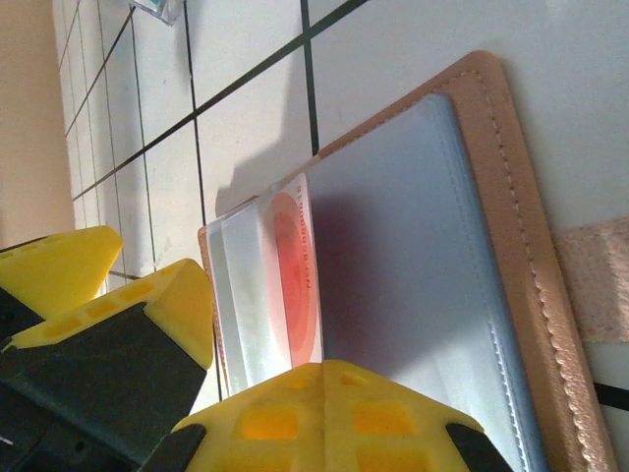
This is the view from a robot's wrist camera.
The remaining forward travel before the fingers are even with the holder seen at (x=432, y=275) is 1.3 cm.
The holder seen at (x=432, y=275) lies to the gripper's right.
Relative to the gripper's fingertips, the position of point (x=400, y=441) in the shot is lower.
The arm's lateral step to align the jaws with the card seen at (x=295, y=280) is 0.8 cm to the left.
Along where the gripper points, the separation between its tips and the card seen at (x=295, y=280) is 3.9 cm.
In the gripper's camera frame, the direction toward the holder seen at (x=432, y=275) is up.
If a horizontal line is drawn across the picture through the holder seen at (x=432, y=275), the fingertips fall below it.
